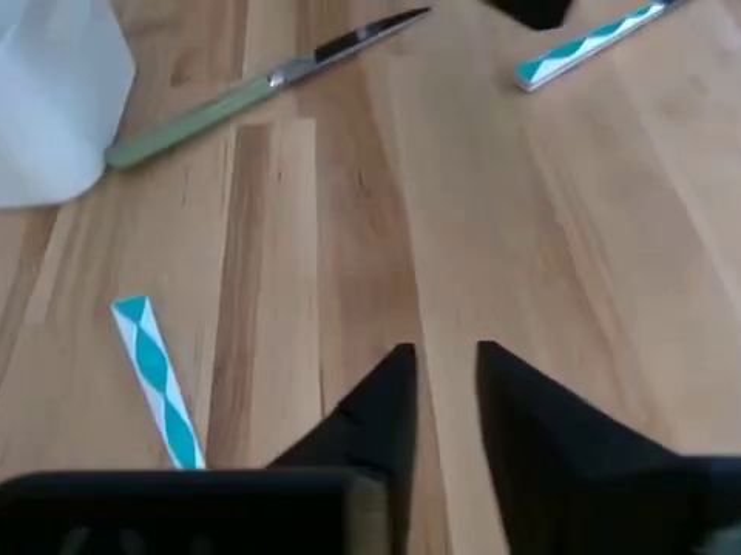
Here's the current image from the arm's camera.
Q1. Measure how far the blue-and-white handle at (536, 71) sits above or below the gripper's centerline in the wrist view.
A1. up: 6.6 centimeters

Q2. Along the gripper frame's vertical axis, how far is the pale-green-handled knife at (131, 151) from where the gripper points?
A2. up: 2.5 centimeters

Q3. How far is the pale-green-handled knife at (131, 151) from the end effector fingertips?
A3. 24.1 centimeters

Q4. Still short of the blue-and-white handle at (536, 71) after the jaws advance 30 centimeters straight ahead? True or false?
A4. false

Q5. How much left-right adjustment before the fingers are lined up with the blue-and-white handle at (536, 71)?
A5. right: 6.7 centimeters

